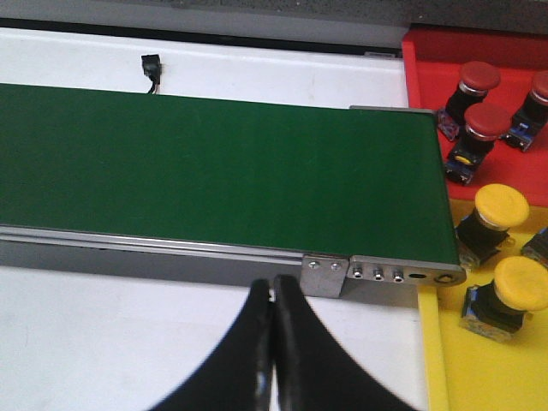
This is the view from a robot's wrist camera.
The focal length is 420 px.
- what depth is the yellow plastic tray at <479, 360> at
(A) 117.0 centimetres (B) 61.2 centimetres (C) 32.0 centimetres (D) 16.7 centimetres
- C
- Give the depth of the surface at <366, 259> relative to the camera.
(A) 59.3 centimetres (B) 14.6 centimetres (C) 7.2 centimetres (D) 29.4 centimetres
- D
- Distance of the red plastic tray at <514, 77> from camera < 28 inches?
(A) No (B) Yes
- B
